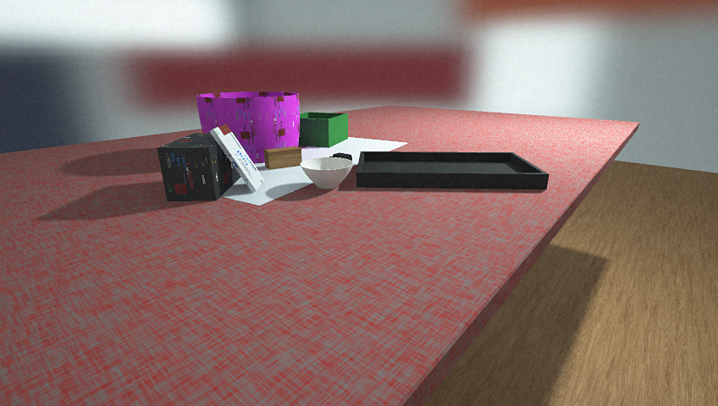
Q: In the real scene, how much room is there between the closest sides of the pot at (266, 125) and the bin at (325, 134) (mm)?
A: 15
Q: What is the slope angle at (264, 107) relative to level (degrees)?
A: 89
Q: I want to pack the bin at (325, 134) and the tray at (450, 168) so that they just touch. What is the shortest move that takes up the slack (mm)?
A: 192
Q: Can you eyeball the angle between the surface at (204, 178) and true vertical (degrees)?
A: 0
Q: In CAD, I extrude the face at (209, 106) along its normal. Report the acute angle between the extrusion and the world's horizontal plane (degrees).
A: 1
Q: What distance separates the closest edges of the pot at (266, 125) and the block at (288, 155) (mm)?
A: 30
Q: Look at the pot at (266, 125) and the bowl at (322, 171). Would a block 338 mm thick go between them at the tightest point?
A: nope
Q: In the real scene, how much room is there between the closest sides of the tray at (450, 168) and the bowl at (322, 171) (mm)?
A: 10
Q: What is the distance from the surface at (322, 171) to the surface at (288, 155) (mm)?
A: 200
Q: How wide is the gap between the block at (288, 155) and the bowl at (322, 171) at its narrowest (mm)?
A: 116
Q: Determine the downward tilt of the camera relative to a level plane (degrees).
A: 20
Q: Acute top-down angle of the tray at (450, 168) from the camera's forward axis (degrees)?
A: 87
